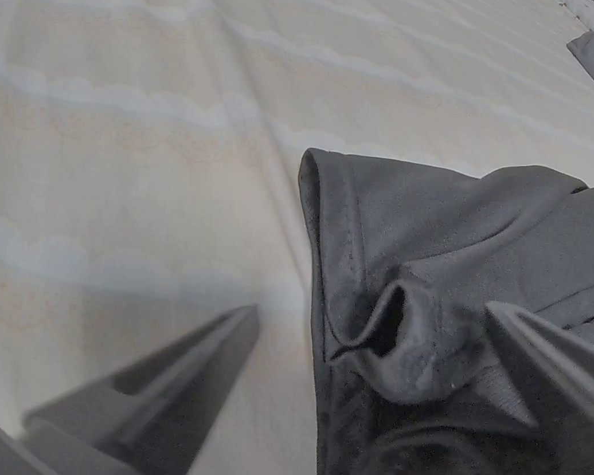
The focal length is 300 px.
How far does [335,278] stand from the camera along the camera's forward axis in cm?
11.4

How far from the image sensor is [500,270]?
12.6cm

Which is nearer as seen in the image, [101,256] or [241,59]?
[101,256]

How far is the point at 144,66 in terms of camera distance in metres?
0.14

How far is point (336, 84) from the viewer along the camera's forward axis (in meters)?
0.16

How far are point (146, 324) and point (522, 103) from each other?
0.32 meters

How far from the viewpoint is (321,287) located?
11.7cm

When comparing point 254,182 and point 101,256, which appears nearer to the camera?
point 101,256

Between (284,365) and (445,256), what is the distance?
0.08 meters

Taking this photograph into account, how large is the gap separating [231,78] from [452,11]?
315mm

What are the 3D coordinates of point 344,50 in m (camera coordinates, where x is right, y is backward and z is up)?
(0.028, -0.176, 0.127)

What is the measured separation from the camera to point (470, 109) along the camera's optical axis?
0.18 metres

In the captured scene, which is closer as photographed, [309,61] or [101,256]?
[101,256]

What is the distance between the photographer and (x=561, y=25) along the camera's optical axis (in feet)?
1.56

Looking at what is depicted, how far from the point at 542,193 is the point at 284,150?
0.526ft

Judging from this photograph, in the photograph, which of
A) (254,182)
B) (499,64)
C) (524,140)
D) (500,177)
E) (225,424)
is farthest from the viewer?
(499,64)

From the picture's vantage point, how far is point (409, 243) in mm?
119

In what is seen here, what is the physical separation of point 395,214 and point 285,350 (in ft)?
0.23

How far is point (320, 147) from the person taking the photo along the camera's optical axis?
13.9 centimetres

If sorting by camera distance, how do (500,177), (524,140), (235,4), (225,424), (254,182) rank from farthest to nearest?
(524,140), (235,4), (500,177), (254,182), (225,424)

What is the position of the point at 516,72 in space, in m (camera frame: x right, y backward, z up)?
(0.243, -0.239, 0.178)

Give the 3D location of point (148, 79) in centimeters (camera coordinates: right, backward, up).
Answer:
(-7.9, -13.3, 7.4)

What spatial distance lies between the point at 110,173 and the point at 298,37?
14.1 cm
